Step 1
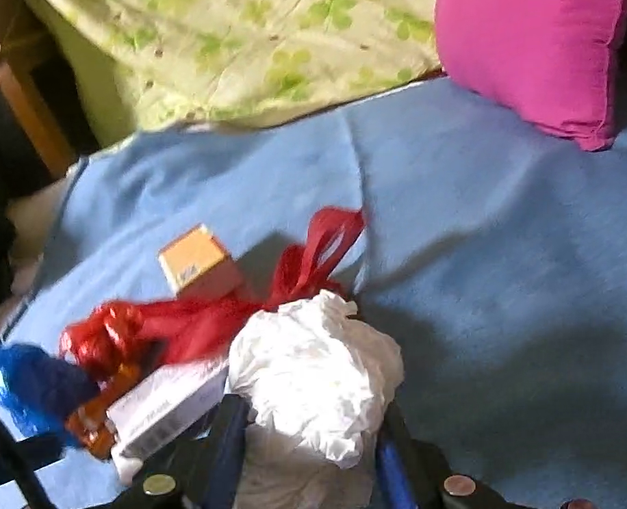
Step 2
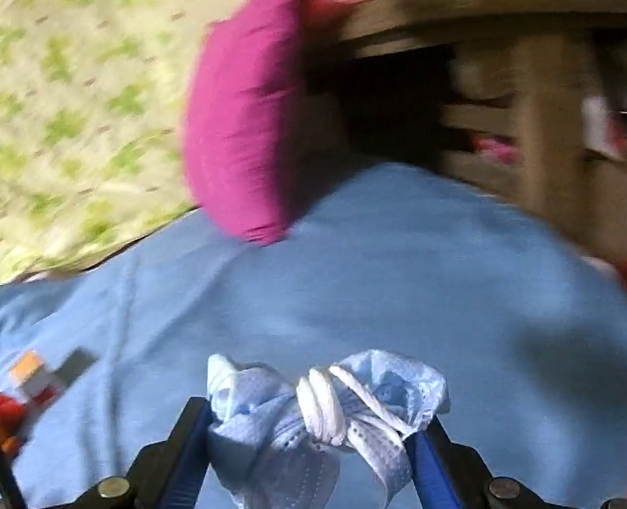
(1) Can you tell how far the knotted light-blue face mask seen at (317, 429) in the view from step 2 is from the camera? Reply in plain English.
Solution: About 101 mm from the camera.
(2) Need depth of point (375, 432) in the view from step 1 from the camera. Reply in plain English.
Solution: The depth is 99 mm.
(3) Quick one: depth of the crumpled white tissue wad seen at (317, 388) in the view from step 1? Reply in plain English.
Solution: 104 mm, roughly.
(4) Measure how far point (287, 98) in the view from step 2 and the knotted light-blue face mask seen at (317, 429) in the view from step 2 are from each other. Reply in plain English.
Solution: It comes to 489 mm.
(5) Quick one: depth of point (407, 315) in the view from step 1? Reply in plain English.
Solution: Looks like 236 mm.
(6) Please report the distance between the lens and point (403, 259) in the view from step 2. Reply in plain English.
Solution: The camera is 412 mm from point (403, 259) in the view from step 2.
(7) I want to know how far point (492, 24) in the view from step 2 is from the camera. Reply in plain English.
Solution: 440 mm or so.
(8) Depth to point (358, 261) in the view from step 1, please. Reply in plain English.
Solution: Roughly 290 mm.
